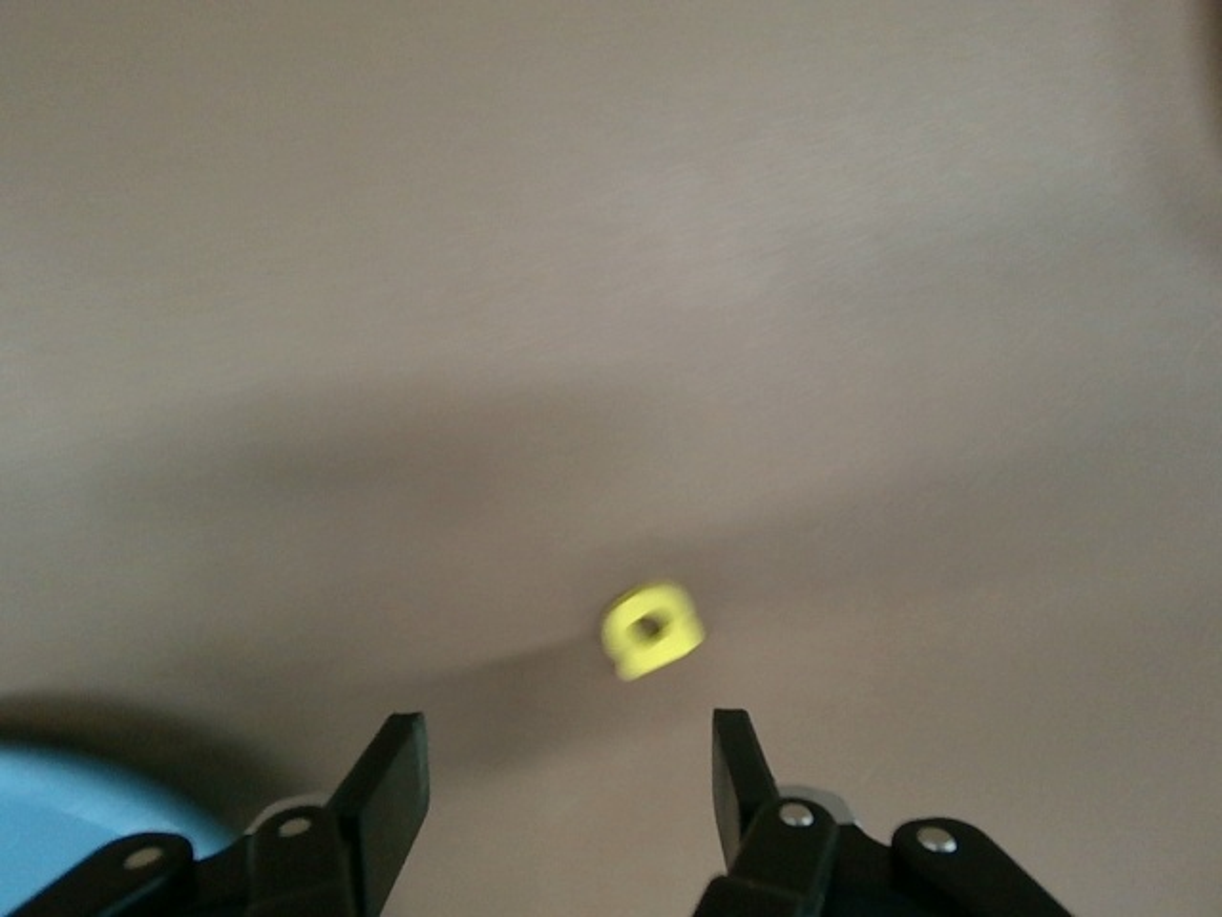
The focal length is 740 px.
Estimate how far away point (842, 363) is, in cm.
22.9
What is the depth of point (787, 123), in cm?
21.5
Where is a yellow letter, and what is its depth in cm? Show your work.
Position in the image: (652, 633)
Edge pixels: (604, 648), (694, 606)
Span in pixels = √((694 - 604)² + (648 - 606)²) = 99 px
Actual span ≈ 3.2 cm
Depth = focal length · actual span / span in pixels = 740 · 3.2 / 99 = 23.9 cm
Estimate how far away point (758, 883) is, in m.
0.092
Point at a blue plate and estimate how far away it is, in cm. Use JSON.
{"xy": [60, 833], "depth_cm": 22.5}
